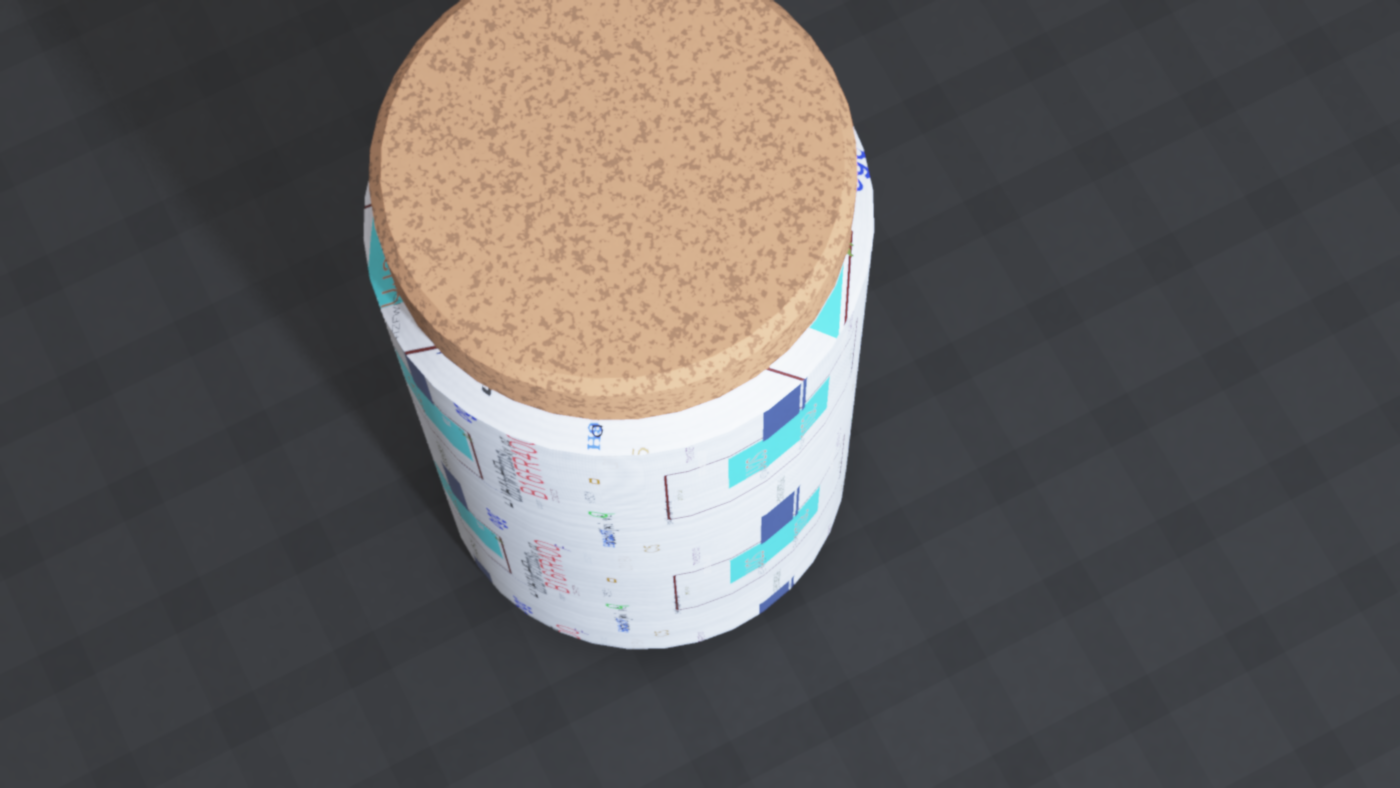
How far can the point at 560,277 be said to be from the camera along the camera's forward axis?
0.393 meters

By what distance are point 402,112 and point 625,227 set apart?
3.9cm

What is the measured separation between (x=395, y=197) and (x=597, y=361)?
4.0 cm

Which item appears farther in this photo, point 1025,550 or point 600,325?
point 1025,550

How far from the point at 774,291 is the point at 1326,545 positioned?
0.182m

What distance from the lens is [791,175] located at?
1.306ft

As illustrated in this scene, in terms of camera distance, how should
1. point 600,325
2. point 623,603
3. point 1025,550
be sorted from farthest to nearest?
point 1025,550 → point 623,603 → point 600,325

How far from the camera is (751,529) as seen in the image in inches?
18.20

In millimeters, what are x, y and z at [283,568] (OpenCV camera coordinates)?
(-82, 34, 530)

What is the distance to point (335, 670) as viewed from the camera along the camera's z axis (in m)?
0.523

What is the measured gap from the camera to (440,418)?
0.427 m

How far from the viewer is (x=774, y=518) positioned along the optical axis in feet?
1.528

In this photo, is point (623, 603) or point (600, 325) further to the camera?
point (623, 603)

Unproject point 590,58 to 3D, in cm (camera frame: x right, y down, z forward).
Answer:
(-1.7, -5.1, 40.5)

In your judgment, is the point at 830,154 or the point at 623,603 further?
the point at 623,603

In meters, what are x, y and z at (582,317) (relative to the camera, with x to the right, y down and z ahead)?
(-0.017, -0.011, 0.391)

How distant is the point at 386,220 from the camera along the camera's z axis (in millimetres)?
397

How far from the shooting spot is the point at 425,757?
1.697 ft

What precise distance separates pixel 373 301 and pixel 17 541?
8.5 cm

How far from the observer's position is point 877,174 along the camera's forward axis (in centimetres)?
55.7

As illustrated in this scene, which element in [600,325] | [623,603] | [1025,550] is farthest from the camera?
[1025,550]

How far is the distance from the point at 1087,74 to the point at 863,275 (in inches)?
6.58

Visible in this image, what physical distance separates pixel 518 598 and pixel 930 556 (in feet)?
0.269
